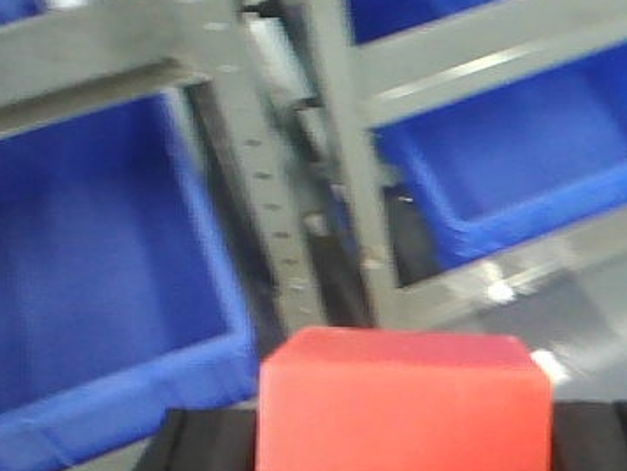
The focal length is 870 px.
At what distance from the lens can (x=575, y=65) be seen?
1412mm

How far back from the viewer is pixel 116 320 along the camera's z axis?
3.569 ft

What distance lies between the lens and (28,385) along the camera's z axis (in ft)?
3.524

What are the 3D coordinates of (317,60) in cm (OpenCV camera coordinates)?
(0.4, -18.3, 91.3)

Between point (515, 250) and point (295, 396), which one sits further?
point (515, 250)

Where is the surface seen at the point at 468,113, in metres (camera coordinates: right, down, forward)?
(0.249, -0.198, 1.384)

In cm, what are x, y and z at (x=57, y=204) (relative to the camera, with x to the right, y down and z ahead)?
(-33.7, -4.1, 119.5)

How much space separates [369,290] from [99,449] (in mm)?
423

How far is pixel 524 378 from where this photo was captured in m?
0.099

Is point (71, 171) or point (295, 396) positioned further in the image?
point (71, 171)

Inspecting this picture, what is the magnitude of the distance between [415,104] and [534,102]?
432 millimetres

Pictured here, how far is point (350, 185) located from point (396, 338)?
0.980 metres

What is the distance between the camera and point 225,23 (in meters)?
0.766

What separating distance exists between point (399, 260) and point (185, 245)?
13.87 inches

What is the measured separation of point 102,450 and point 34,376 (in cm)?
12.0

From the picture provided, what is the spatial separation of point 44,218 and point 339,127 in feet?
1.472

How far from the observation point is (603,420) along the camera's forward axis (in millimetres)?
103

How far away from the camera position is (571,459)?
97 mm

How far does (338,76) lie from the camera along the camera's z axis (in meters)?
0.934

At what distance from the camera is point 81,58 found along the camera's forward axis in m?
0.752

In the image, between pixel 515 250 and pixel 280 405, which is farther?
pixel 515 250
